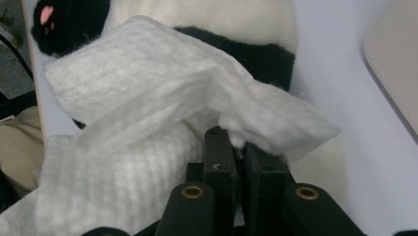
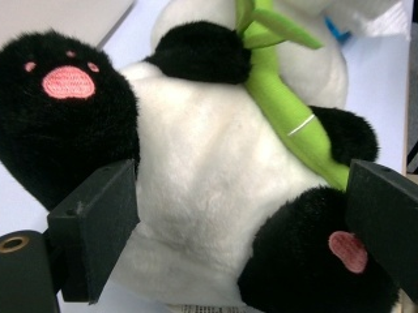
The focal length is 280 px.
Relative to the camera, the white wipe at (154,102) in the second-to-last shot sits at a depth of 10 centimetres.
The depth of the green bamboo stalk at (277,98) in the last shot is 12 centimetres.
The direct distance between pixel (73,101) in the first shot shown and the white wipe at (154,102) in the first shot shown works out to 3 centimetres.
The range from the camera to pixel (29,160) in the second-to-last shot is 34 centimetres.
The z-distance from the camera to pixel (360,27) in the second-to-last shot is 27 centimetres.
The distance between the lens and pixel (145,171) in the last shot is 11 centimetres.
